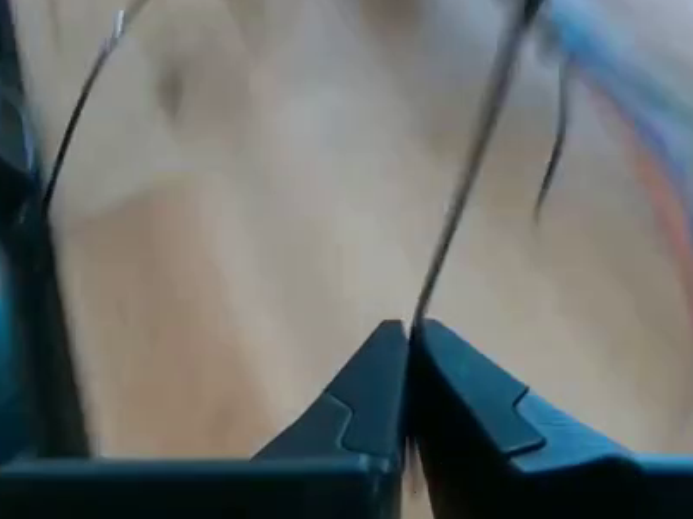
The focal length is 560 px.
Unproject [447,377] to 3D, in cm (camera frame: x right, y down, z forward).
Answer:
(1.4, 1.7, 7.9)

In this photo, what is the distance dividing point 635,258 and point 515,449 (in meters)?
0.123

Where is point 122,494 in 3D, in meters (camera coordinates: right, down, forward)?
(-0.014, 0.014, 0.034)

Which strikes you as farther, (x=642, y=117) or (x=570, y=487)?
(x=642, y=117)

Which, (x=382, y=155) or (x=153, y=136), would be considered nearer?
(x=382, y=155)

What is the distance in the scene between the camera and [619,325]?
153 millimetres

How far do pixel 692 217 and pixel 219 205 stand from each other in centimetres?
15.0

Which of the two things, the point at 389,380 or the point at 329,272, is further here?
the point at 329,272

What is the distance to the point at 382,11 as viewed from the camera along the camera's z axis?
0.225 meters

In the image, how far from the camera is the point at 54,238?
0.200 metres

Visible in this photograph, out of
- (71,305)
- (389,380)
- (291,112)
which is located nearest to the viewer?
(389,380)

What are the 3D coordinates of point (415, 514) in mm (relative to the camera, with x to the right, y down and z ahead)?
(17, 64, 141)

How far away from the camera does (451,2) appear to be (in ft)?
0.725

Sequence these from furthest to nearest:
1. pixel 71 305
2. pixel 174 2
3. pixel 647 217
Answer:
pixel 174 2 → pixel 71 305 → pixel 647 217

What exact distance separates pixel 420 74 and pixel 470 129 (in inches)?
1.27

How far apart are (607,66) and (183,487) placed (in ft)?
0.678

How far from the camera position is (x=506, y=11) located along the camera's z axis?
0.213 meters

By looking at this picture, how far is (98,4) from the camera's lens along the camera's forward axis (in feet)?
0.849

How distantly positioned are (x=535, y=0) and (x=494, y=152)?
0.075 meters

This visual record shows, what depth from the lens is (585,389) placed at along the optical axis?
0.147 meters

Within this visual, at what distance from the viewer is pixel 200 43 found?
235 millimetres

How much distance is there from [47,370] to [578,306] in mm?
162

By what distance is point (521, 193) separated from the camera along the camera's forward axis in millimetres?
176
